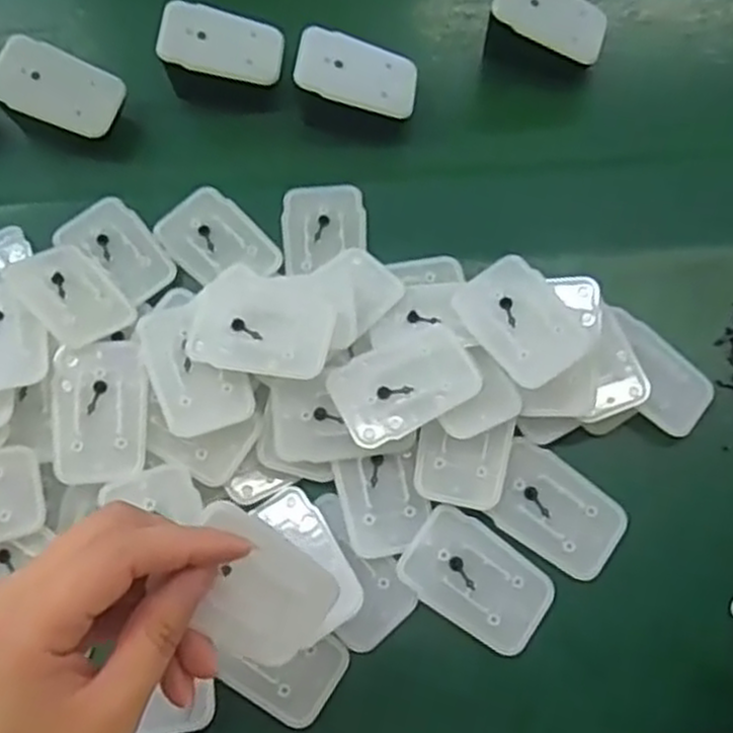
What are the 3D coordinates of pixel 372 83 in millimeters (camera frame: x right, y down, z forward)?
(3, -158, 430)

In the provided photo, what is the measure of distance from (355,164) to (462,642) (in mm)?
263

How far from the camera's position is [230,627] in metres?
0.283

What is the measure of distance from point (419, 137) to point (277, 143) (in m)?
0.083

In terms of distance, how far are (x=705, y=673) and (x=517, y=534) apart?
0.105 metres

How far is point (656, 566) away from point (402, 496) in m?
0.127

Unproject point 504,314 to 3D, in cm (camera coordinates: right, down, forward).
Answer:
(6.9, -2.6, 38.5)

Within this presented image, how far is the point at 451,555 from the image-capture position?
0.370 metres

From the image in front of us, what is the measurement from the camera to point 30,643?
230 millimetres

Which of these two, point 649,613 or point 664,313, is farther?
point 664,313

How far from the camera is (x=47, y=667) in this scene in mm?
231

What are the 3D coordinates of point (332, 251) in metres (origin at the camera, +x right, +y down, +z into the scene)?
(-0.018, -0.062, 0.416)

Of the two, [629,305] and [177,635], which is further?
[629,305]

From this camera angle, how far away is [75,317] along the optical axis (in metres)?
0.390

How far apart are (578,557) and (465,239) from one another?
0.588ft

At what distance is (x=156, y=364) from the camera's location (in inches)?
14.93

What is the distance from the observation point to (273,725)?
0.351m

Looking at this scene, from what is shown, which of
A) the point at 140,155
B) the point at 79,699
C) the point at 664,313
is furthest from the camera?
the point at 140,155

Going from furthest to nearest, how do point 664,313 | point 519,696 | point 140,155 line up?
1. point 140,155
2. point 664,313
3. point 519,696

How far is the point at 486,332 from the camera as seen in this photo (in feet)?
1.261

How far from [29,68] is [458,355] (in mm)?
284

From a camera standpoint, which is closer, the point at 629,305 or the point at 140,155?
the point at 629,305

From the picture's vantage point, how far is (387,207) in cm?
43.1
